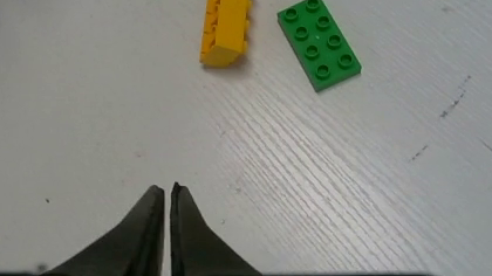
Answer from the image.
Question: does the gripper's pointing line pass within 50 millimetres of the small green lego at (329,62)
Return a boolean.
Answer: False

